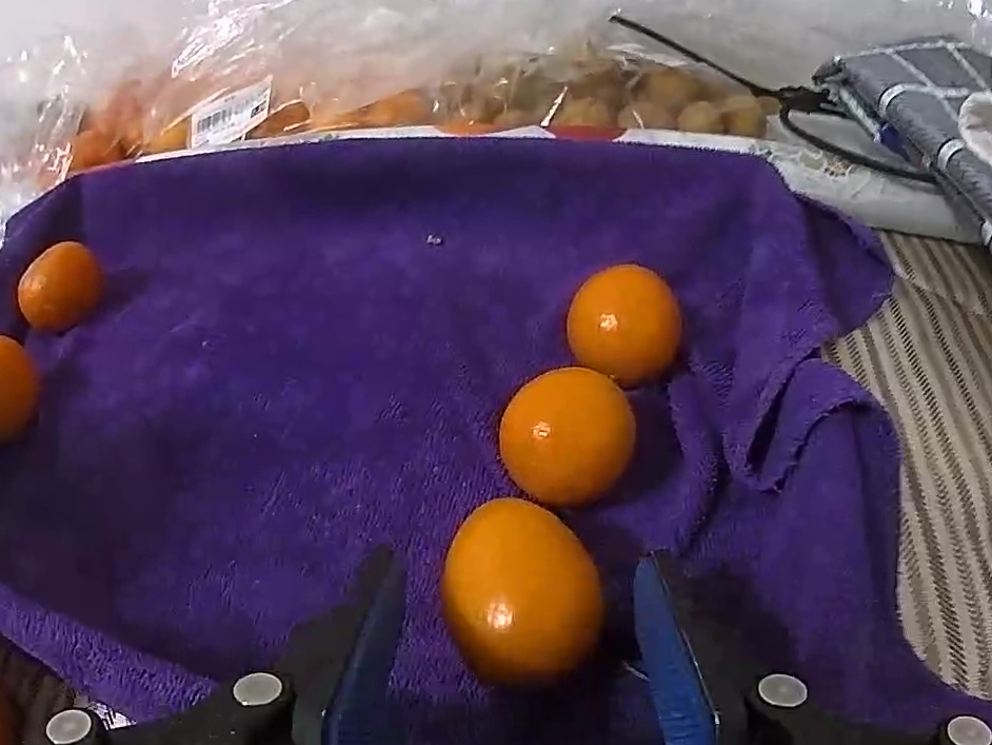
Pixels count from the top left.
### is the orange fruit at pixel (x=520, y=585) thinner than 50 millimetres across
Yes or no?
Yes.

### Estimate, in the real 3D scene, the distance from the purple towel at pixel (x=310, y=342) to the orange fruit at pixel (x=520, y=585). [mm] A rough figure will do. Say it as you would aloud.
One hundred twenty-five millimetres.

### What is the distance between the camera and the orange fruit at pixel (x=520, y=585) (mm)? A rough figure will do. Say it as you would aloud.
One hundred thirteen millimetres.

